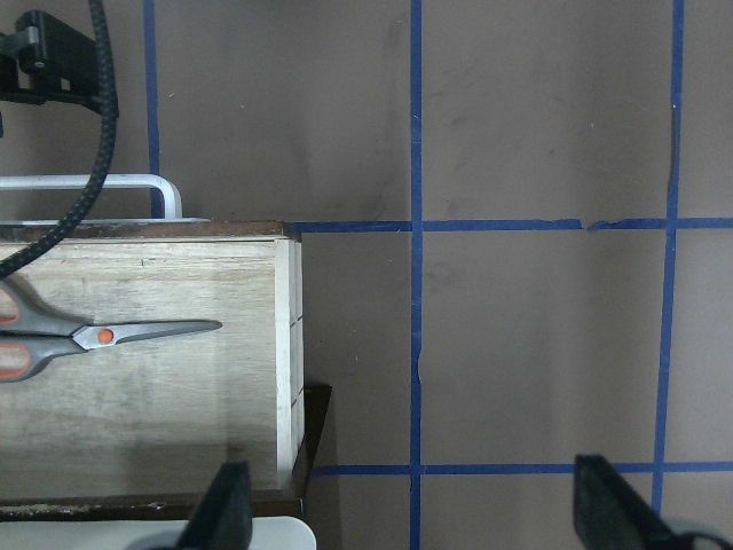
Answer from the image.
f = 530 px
**How much farther from the viewer is the point at <285, 94> than the point at <100, 353>?**
~0.100 m

**Camera-wise, the point at <343, 383> or the point at <15, 487>, which is closer?**
the point at <15, 487>

**Quick one: depth of the point at <20, 118>?**
~0.491 m

**Tell me how far into the scene the point at <432, 427> sits, measured from the camera.**
~0.517 m

**Along the viewing direction, how far away is the point at <706, 136>?**
~0.486 m

